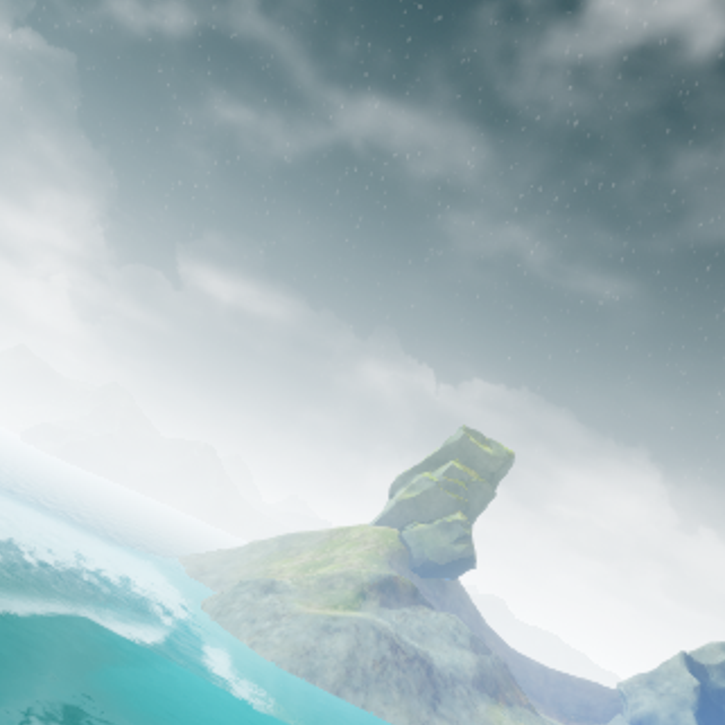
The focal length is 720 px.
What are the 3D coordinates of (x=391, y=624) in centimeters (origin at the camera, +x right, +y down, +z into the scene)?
(177, 1799, 4803)

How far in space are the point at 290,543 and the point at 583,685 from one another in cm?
3066

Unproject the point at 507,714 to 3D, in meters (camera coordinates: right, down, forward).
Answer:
(8.98, 22.78, 45.77)

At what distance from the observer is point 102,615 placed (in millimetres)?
50148

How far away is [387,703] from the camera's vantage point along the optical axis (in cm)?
4057

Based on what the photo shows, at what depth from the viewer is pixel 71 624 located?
45.3 m

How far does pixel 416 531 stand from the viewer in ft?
233

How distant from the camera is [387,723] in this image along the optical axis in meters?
39.1

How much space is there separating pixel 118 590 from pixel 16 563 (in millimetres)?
12095

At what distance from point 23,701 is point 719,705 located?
56972 mm

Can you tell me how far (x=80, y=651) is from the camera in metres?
40.8

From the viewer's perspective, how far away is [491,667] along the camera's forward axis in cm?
4992

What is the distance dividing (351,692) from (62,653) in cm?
1816

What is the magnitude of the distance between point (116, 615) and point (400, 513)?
32.7 meters

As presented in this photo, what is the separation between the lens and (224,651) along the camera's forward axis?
41693 millimetres

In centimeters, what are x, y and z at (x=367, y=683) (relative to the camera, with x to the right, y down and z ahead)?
(16, 1914, 4111)

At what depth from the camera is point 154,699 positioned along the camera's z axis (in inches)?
1344
